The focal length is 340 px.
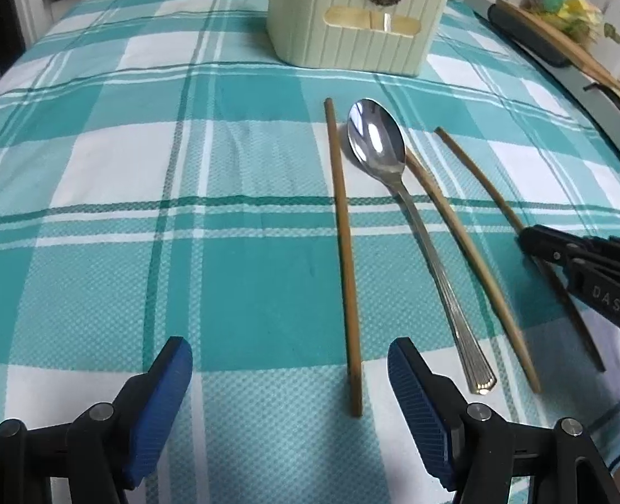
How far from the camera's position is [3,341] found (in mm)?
118

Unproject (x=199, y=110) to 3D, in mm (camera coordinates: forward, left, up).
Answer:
(231, 80, 105)

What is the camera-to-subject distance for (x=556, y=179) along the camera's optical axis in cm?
27.3

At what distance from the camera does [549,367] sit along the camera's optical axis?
161mm

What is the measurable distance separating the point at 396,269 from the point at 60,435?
0.167 m

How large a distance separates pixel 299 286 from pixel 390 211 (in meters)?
0.077

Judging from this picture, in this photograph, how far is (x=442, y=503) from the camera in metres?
0.114

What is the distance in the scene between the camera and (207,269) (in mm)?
163

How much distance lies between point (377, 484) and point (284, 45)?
33.4 centimetres

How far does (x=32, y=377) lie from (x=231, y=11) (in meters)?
0.449

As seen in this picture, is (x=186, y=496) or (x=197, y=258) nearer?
(x=186, y=496)

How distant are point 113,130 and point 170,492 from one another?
0.230m

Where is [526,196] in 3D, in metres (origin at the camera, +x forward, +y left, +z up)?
(0.244, -0.182, 0.046)

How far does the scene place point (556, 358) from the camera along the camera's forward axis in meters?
0.165

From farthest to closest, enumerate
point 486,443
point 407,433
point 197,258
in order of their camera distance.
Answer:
1. point 197,258
2. point 407,433
3. point 486,443

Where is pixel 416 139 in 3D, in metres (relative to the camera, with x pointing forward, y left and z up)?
(0.253, -0.084, 0.088)

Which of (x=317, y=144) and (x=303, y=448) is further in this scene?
(x=317, y=144)

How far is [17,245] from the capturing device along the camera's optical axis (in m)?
0.148

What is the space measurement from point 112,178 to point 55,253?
6.1 centimetres

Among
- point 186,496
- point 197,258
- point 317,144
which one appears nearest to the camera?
point 186,496

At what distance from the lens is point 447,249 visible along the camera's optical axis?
19.5cm

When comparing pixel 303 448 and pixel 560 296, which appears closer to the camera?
pixel 303 448

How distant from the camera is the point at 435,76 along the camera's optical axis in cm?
33.4
